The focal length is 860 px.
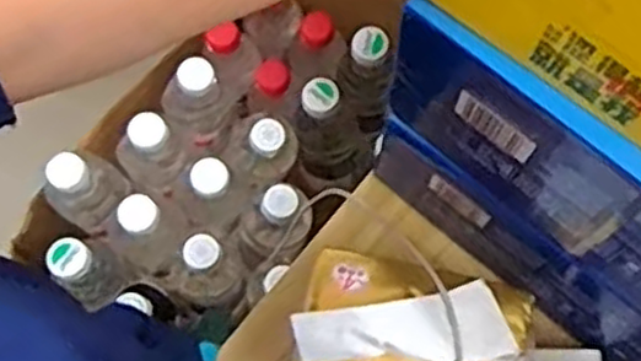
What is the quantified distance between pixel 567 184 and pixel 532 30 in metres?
0.096

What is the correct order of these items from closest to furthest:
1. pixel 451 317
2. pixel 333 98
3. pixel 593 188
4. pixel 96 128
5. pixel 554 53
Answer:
1. pixel 554 53
2. pixel 593 188
3. pixel 451 317
4. pixel 333 98
5. pixel 96 128

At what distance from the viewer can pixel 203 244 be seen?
0.715 m

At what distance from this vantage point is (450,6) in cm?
35.8

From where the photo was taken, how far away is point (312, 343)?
483 mm

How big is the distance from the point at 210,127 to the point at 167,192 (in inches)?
3.04

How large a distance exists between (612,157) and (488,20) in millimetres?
79

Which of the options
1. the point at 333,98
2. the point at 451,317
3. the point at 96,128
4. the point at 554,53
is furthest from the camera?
the point at 96,128

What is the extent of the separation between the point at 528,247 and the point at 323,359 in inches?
5.51

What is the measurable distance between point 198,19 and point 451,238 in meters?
0.295

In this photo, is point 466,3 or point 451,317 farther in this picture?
point 451,317

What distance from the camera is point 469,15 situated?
1.162 ft

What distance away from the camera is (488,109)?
1.320 feet

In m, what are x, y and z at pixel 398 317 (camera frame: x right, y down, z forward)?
(0.044, 0.077, 0.484)

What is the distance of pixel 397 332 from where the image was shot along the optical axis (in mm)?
481

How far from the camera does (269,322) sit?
58.2 cm

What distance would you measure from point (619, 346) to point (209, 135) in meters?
0.443

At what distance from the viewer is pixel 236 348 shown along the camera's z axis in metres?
0.581

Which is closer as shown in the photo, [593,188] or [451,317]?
[593,188]

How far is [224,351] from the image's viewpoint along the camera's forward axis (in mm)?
581

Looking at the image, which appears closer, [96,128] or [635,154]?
[635,154]

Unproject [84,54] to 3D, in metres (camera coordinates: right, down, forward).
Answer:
(-0.095, -0.051, 0.353)

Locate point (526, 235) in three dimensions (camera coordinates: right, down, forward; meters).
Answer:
(0.121, 0.032, 0.503)
